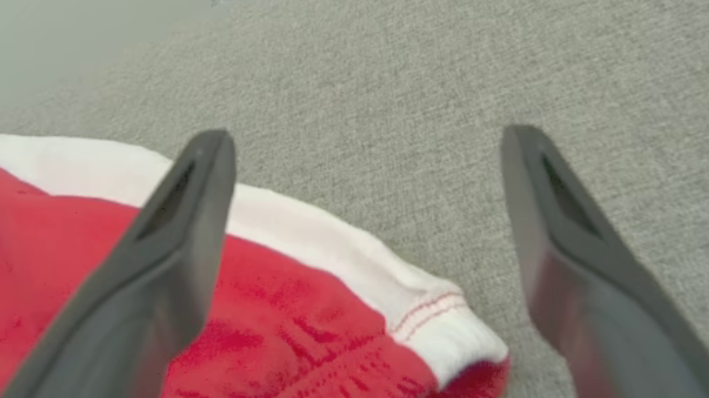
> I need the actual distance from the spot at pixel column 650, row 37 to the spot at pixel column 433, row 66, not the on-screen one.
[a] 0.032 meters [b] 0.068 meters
b
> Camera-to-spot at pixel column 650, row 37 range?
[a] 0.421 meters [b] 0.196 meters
b
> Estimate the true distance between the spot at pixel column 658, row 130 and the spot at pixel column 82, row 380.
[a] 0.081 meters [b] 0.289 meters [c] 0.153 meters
c
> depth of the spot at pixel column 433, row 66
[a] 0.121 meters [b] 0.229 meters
b
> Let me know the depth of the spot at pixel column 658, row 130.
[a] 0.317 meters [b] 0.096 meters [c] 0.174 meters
c
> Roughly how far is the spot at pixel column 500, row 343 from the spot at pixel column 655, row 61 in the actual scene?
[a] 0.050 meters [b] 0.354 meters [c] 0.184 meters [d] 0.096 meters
d
